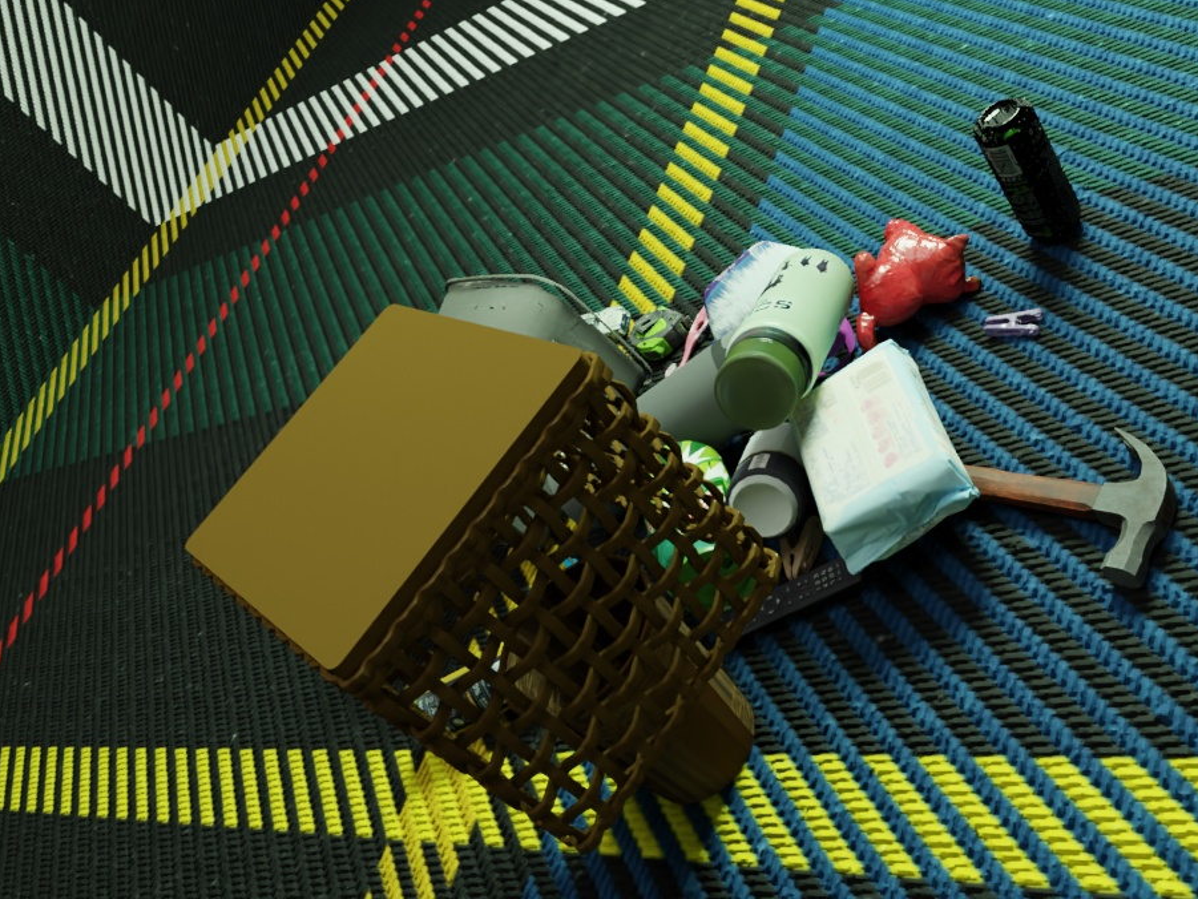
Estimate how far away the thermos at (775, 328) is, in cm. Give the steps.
Edge pixels: (844, 261), (726, 417)
True size across the view ~ 16.4 cm
Size in pixels = sqrt((844 - 726)**2 + (417 - 261)**2) = 196 px
Focal length ~ 1220 px
Distance = focal length * true size / size in pixels = 1220 * 16.4 / 196 = 102.1 cm
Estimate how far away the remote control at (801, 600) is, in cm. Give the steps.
Edge pixels: (743, 629), (859, 575)
True size across the view ~ 10.3 cm
Size in pixels = sqrt((859 - 743)**2 + (629 - 575)**2) = 128 px
Distance = focal length * true size / size in pixels = 1220 * 10.3 / 128 = 98.2 cm
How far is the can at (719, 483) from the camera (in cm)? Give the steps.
Edge pixels: (679, 441), (711, 600)
True size across the view ~ 14.0 cm
Size in pixels = sqrt((711 - 679)**2 + (600 - 441)**2) = 162 px
Distance = focal length * true size / size in pixels = 1220 * 14.0 / 162 = 105.4 cm
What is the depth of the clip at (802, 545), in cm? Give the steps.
Edge pixels: (815, 515), (787, 580)
True size across the view ~ 5.8 cm
Size in pixels = sqrt((815 - 787)**2 + (580 - 515)**2) = 71 px
Distance = focal length * true size / size in pixels = 1220 * 5.8 / 71 = 99.7 cm
